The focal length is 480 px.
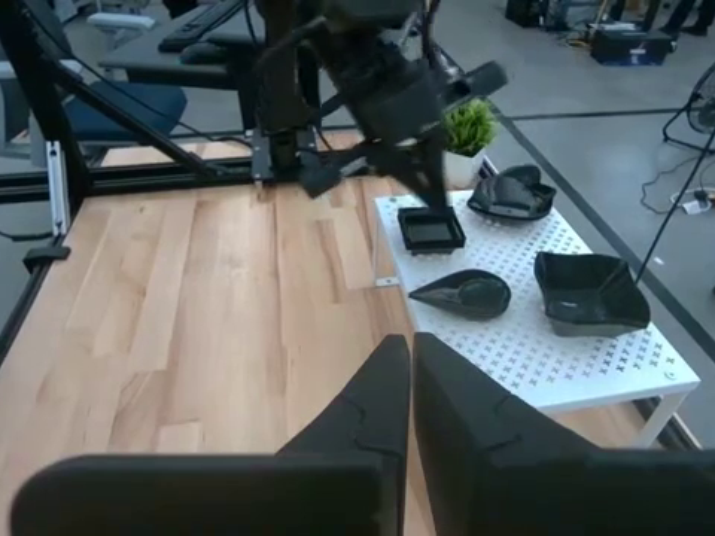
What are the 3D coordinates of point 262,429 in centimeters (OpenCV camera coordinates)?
(-10.1, 17.3, 51.5)

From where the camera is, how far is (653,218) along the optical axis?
7.689 ft

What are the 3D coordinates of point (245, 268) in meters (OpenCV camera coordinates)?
(-0.165, 0.001, 0.710)

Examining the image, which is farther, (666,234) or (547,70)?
(547,70)

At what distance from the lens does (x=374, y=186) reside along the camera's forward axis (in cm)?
88.1

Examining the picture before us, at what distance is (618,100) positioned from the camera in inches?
135.94

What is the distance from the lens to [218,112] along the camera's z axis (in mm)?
2662

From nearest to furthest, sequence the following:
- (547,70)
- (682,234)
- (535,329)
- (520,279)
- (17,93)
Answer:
(535,329) → (520,279) → (17,93) → (682,234) → (547,70)

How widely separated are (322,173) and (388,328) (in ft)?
0.951

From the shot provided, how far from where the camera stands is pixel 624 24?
407.9cm

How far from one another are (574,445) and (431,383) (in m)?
0.027

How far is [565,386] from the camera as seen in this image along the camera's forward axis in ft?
1.286

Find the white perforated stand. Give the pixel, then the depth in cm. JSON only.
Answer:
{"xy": [565, 358], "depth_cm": 41.1}

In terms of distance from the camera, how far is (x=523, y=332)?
432 mm

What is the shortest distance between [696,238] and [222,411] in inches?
96.22

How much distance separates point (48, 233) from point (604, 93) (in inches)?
150.93

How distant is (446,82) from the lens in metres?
0.373

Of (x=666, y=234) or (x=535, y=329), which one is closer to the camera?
(x=535, y=329)
